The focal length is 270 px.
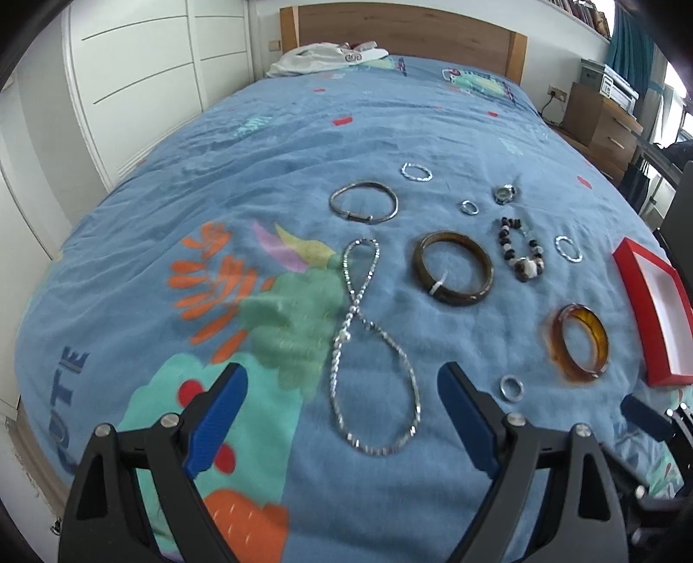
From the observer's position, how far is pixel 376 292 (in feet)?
0.65

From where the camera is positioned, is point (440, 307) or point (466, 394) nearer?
point (466, 394)

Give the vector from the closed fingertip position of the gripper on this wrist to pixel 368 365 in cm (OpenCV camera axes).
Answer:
(1.7, 1.4, 3.8)

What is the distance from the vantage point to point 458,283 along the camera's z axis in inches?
8.02

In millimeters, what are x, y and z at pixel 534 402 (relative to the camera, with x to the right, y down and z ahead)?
(138, 81, 143)

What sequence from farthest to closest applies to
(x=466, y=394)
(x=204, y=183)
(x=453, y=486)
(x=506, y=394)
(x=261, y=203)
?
(x=204, y=183) > (x=261, y=203) > (x=506, y=394) > (x=453, y=486) > (x=466, y=394)

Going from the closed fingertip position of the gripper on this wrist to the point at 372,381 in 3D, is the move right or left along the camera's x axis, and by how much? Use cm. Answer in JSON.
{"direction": "right", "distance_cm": 1.9}

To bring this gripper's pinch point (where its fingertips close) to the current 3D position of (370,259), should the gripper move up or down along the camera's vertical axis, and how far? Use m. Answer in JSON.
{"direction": "up", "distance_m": 0.061}

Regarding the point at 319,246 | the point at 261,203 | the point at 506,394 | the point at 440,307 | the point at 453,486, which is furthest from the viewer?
the point at 261,203

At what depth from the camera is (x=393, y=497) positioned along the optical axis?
0.12 m

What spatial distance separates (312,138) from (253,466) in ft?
1.32

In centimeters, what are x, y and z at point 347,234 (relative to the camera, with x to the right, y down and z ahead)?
(0.4, -5.1, 23.5)

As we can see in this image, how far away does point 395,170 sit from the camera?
29.8 centimetres

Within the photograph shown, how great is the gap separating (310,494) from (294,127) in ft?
1.62

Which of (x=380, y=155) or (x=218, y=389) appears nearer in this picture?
(x=218, y=389)

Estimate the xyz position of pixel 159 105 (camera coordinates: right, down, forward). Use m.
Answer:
(-0.795, -0.805, 0.724)

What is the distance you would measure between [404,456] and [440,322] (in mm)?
97

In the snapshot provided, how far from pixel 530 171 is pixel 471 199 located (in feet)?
0.71

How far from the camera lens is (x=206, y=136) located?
0.44 m

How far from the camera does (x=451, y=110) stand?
0.53 metres

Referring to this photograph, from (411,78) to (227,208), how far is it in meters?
1.11

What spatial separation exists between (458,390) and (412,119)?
0.51 m

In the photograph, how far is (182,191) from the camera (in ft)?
1.01

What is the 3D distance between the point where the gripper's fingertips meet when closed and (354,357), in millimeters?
43

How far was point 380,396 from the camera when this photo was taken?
0.16 metres

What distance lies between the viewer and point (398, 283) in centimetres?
20.4
